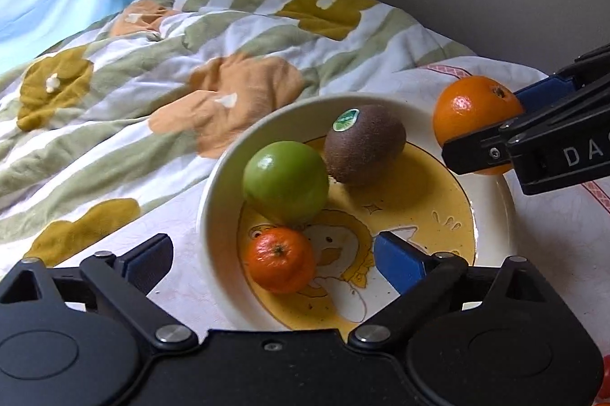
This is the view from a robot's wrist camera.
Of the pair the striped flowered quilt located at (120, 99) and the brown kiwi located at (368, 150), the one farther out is the striped flowered quilt.
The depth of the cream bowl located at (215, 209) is 0.210 m.
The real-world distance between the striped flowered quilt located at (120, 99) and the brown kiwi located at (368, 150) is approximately 0.571 m.
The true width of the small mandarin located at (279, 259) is 0.041 m.
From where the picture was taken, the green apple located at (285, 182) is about 0.196 m away.
